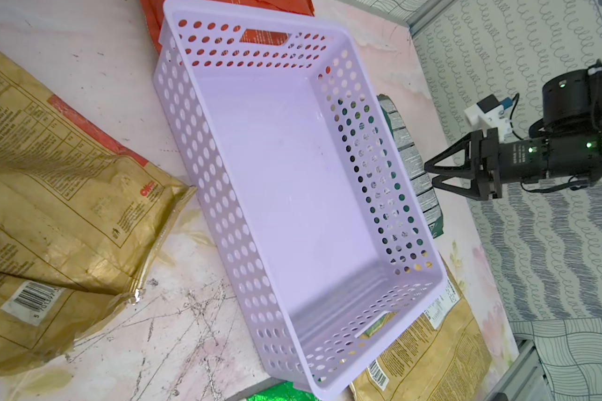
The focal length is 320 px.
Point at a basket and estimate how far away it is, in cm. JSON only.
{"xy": [282, 133], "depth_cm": 41.2}
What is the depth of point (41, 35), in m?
0.278
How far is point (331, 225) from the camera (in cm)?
42.3
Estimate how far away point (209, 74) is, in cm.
36.2
